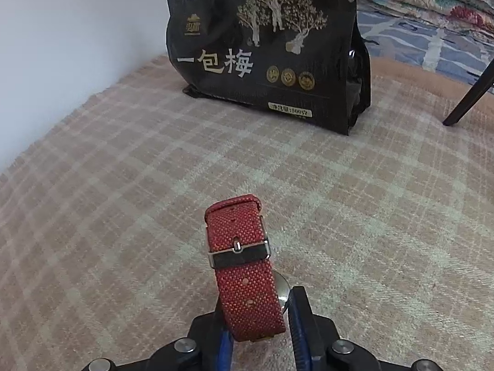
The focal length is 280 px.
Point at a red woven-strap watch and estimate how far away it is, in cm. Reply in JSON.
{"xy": [245, 271], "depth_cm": 8.6}
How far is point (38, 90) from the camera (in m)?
0.323
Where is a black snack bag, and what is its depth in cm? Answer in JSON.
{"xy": [266, 51], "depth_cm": 23.6}
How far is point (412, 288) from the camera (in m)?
0.142
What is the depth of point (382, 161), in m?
0.213
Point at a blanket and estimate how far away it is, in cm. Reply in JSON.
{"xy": [96, 198], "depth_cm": 23.0}
